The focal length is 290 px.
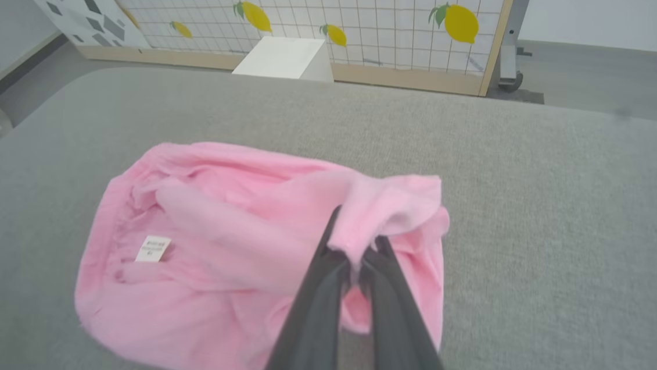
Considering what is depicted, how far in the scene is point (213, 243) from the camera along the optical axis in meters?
0.20

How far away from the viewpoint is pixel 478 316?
18.0 cm

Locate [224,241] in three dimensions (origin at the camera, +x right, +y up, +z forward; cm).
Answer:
(-6.8, -3.7, 19.5)

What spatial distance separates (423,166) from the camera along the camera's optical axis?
25.7 cm

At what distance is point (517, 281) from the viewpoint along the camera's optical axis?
0.19 metres

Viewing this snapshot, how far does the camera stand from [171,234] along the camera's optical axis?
9.44 inches

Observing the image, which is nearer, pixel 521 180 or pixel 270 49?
pixel 521 180

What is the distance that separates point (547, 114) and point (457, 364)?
25.6 centimetres

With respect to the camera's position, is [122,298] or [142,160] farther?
[142,160]

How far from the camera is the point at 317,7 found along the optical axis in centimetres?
76.5

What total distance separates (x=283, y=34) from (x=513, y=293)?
0.91 metres

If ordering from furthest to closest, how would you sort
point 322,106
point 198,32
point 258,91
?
point 198,32 > point 258,91 > point 322,106

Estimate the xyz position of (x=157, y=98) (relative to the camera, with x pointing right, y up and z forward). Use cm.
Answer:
(-23.9, 12.1, 41.4)

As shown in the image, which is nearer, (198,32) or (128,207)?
(128,207)

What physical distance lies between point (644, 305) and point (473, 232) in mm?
111

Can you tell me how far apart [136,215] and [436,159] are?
27.6cm

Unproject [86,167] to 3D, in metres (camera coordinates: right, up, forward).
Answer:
(-0.285, 0.020, 0.348)

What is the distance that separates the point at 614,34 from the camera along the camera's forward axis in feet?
2.15

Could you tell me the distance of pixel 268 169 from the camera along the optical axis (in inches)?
9.91

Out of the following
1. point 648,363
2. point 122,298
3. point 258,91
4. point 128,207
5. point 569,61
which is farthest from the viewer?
point 569,61

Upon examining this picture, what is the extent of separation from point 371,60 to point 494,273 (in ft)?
2.49

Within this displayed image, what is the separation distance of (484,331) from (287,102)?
0.30 metres

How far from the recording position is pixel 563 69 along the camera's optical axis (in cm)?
78.9
